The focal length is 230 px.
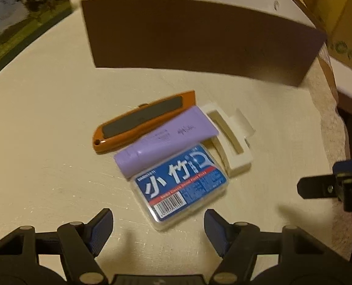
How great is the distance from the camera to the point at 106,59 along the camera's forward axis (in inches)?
12.26

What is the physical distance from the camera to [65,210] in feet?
0.696

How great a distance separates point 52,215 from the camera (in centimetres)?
20.8

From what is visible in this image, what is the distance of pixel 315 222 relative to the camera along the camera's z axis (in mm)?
224

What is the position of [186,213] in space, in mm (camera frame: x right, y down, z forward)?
(10, 66, 206)

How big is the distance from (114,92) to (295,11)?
1.148 feet

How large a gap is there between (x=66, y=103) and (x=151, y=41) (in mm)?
143

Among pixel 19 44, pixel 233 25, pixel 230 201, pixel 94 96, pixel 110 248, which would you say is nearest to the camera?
pixel 110 248

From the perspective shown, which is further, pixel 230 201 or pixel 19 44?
pixel 19 44

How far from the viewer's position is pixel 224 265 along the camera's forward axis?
2.60 inches

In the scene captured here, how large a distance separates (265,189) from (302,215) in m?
0.057

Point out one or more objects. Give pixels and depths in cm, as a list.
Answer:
- cream tablecloth (12, 146): 24.5 cm

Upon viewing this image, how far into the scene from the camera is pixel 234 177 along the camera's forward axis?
0.815 feet

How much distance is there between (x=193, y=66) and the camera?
0.326 metres

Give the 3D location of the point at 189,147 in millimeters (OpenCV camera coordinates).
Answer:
(13, 5, 228)

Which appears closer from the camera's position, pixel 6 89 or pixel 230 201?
pixel 230 201

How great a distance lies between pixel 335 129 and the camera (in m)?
0.297

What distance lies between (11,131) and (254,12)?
14.06 inches
